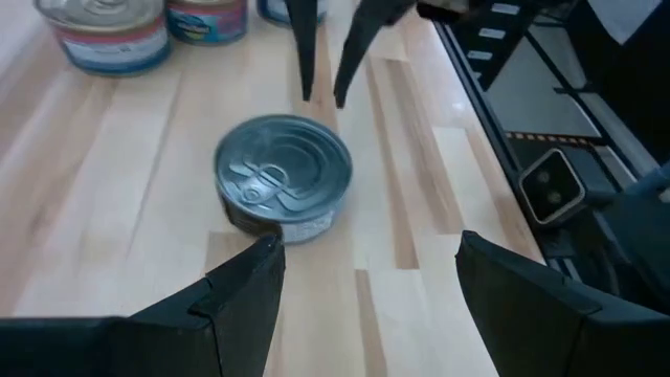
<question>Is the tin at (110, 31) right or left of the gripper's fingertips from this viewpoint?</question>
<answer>left</answer>
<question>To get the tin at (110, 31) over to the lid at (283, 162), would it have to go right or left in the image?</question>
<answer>right</answer>
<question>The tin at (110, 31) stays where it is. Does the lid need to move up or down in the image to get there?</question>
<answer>up</answer>
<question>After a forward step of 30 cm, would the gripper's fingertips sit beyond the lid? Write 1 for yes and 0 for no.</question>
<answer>1</answer>
